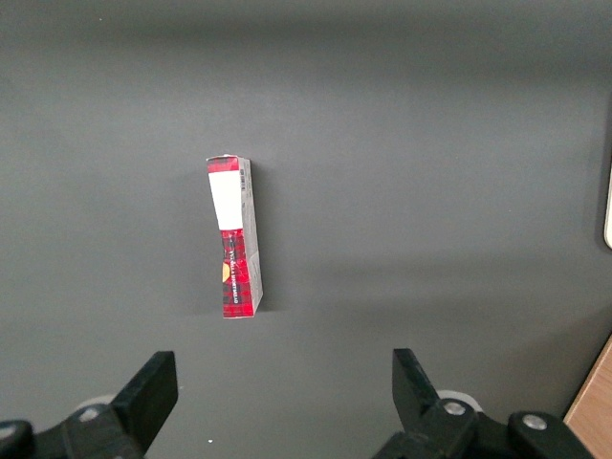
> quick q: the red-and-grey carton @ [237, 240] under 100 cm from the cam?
yes
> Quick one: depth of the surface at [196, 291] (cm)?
55.0 cm
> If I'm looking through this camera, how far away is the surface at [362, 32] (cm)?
48.3 cm
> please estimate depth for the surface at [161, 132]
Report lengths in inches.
20.0 in
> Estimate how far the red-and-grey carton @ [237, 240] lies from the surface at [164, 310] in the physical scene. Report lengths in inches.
7.1 in
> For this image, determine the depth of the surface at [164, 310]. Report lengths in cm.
55.6 cm
